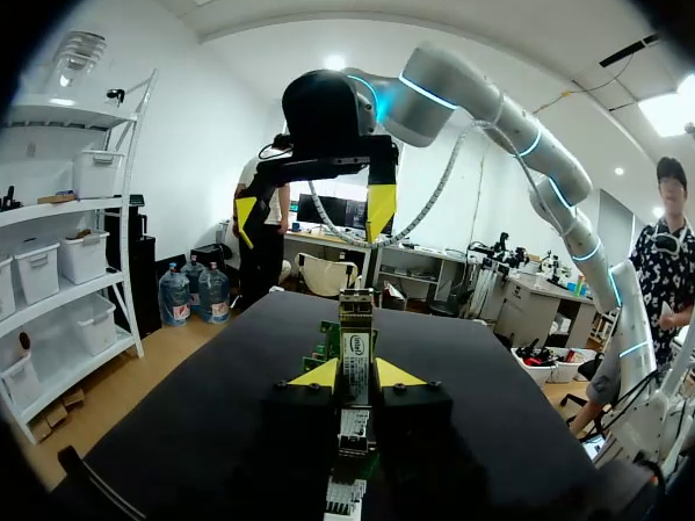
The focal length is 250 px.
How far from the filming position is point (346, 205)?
291.8 cm

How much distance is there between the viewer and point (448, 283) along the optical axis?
2783 mm

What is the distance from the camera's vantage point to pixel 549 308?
1485 mm

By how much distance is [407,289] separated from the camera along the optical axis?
9.685ft

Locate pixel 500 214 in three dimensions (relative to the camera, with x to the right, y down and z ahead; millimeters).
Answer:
(2011, -631, 2728)

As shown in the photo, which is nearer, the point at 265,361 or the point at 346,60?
the point at 265,361

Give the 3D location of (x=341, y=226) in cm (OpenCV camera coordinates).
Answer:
(-7.1, -40.9, 295.6)

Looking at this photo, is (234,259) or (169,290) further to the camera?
(234,259)

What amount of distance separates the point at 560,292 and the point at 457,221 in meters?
1.61

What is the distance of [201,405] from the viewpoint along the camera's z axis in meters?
0.25

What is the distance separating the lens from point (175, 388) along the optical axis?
0.848 ft

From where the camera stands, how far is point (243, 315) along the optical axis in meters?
0.55

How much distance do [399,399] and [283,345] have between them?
0.43m

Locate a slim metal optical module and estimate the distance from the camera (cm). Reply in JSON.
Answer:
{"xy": [353, 360], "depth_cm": 10.8}

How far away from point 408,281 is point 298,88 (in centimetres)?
290.3

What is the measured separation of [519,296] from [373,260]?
157.9 centimetres

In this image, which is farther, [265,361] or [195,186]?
[195,186]

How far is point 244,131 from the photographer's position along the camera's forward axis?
2.61 metres
